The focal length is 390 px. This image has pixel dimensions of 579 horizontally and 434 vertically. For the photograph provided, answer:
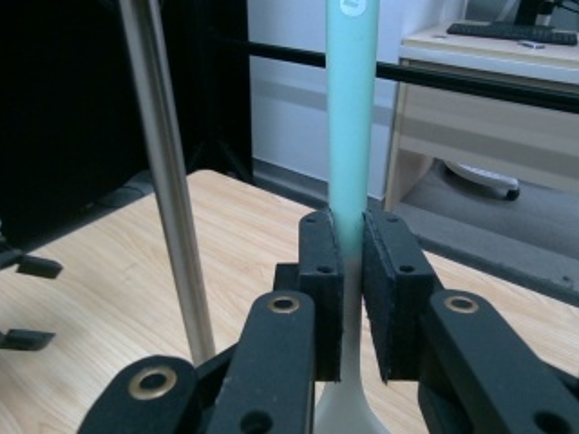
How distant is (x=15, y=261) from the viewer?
0.433 metres

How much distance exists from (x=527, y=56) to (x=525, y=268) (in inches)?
29.63

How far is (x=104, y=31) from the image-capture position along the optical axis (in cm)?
148.3

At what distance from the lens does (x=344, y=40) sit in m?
0.078

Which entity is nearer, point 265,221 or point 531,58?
point 265,221

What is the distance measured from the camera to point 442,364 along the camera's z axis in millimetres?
64

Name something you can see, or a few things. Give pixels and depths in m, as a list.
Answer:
- pole [169, 181]: 0.227 m
- teal spatula [351, 116]: 0.085 m

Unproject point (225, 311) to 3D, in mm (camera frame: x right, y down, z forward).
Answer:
(-80, 119, 501)

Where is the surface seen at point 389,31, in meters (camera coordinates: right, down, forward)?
(0.351, -0.648, 1.347)

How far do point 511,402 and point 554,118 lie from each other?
145.3cm

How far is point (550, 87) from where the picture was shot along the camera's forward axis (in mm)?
1094

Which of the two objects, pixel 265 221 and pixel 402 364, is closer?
pixel 402 364

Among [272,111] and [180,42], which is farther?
[272,111]

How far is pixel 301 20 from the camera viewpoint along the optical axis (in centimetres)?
152.8

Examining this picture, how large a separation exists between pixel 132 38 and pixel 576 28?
6.796 feet

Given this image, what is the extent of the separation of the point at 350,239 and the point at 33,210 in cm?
172.7

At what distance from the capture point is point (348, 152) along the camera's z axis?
0.089 m

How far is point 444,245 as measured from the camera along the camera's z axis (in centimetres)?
154.3
